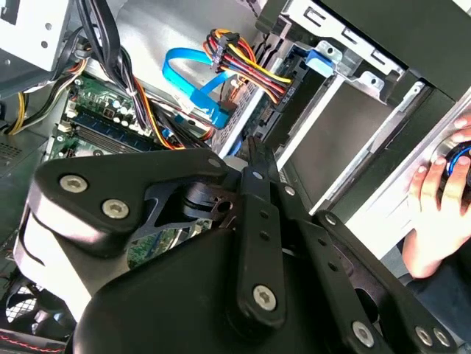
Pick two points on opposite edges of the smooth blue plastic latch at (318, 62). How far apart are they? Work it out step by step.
True span ≈ 1.9 cm
Edges: (307, 55), (333, 72)
Apparent span = √((333 − 307)² + (72 − 55)²) = 31 px
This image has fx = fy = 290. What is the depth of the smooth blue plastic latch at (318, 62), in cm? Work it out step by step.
Depth = focal length × true span ÷ apparent span = 290 × 1.9 ÷ 31 = 17.8 cm
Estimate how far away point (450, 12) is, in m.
0.15
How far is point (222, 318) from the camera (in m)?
0.07
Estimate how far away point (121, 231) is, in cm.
6.9
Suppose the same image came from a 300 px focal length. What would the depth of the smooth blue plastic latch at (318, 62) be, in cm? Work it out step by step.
Depth = focal length × true span ÷ apparent span = 300 × 1.9 ÷ 31 = 18.4 cm
